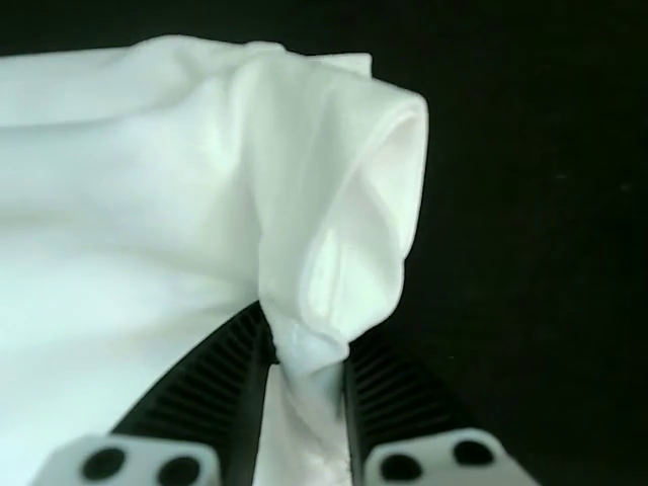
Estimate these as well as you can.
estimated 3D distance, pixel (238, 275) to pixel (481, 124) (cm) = 8
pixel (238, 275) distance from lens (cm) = 14
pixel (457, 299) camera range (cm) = 14
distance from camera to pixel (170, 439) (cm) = 8
